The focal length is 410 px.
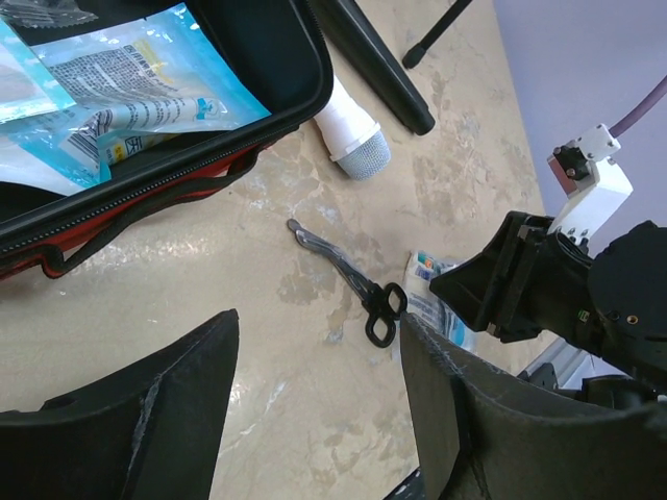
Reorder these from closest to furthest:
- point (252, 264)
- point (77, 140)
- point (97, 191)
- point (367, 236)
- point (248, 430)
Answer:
point (97, 191), point (77, 140), point (248, 430), point (252, 264), point (367, 236)

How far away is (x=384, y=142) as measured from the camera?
0.343 meters

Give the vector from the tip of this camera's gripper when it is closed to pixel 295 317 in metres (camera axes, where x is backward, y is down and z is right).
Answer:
(-0.155, 0.023, -0.025)

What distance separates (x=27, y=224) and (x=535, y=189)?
735mm

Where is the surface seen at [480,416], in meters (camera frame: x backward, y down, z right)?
(-0.068, 0.027, 0.024)

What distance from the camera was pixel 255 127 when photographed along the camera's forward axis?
20.4cm

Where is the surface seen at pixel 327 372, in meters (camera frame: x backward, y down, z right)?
(-0.314, 0.092, -0.010)

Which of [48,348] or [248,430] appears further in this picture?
[248,430]

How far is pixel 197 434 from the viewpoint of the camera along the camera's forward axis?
0.103 m

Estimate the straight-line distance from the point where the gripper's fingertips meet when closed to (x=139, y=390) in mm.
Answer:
76

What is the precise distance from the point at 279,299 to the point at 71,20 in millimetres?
203

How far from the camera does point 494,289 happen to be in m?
0.307

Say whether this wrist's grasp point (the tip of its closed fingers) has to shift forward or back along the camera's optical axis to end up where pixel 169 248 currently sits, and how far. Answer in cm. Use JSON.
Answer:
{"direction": "forward", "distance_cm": 9.9}

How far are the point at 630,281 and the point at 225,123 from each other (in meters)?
0.245

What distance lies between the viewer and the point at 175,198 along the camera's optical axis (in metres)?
0.208

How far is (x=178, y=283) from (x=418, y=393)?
18.0 centimetres

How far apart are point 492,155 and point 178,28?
47.9cm

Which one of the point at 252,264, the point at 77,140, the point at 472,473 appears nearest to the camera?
the point at 472,473

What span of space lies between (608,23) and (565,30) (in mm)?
61

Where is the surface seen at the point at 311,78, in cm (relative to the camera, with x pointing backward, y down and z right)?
(-24.9, -10.7, -1.8)

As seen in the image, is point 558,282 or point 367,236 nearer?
point 558,282

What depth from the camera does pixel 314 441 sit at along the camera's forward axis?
29.5 cm

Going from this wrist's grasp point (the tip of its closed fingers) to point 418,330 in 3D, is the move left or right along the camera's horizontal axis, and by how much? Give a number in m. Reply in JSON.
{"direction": "right", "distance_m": 0.031}

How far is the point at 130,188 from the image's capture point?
15.6 cm

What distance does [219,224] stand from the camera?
27.3 cm

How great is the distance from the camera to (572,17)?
2.196 feet

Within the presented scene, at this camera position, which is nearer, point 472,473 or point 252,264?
point 472,473
